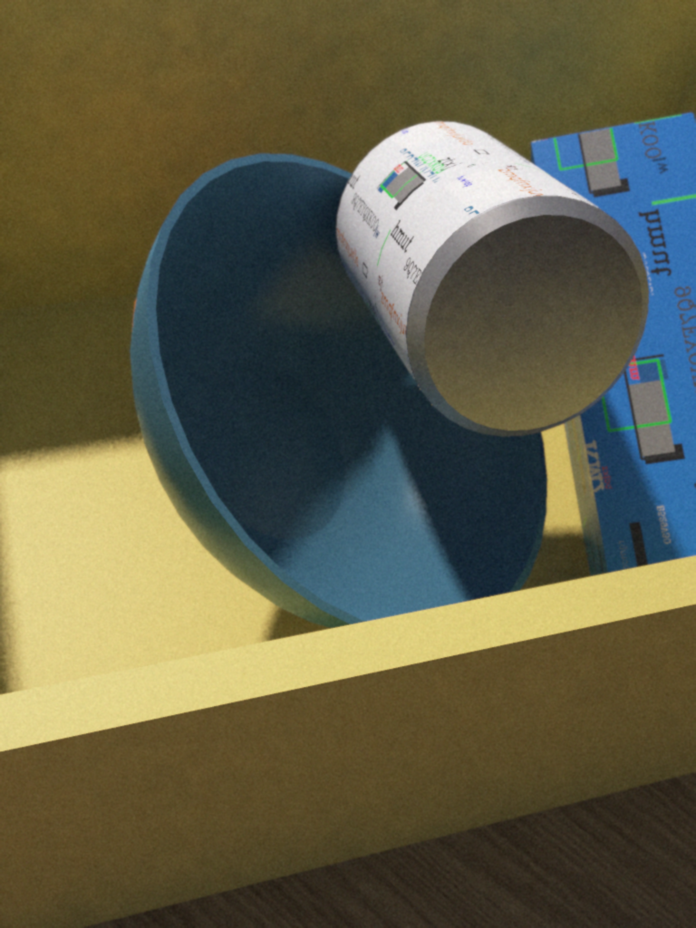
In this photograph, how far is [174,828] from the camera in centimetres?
30.6

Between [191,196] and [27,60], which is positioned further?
[27,60]

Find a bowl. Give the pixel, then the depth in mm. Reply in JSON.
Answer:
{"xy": [313, 415], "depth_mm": 419}

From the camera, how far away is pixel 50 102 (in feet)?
1.424

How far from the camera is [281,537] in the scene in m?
0.386

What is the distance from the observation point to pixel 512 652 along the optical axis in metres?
0.263

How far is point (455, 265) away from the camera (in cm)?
29.6

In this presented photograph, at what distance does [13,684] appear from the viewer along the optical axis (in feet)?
1.353

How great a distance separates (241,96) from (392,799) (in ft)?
0.957

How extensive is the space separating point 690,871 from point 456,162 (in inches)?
10.67

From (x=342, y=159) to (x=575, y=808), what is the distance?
300 millimetres

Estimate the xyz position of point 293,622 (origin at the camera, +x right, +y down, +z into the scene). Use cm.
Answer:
(-2.2, 6.5, 44.0)

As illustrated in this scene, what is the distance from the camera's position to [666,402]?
394mm

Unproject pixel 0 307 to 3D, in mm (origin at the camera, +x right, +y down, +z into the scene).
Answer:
(-167, -75, 517)

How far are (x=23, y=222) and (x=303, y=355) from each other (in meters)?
0.153

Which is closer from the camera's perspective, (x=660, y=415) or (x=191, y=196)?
(x=191, y=196)

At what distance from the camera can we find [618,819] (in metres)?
0.410

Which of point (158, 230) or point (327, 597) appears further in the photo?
point (158, 230)
